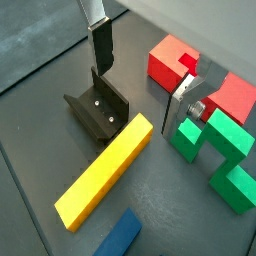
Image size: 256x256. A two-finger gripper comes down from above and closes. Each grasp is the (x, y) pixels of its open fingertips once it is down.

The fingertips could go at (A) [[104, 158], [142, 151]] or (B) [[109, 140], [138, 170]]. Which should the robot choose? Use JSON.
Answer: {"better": "B", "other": "finger_hits_object"}

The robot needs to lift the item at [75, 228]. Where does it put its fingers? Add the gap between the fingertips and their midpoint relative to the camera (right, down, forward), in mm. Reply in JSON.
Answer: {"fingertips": [[89, 164], [130, 178]], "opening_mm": 82, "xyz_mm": [-30, 62, 298]}

